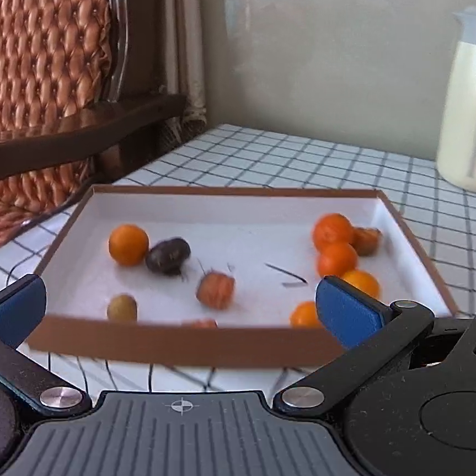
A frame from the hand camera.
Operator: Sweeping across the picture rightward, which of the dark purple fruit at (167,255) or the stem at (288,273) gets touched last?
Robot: the stem
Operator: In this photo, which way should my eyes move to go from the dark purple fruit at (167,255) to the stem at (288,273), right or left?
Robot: right
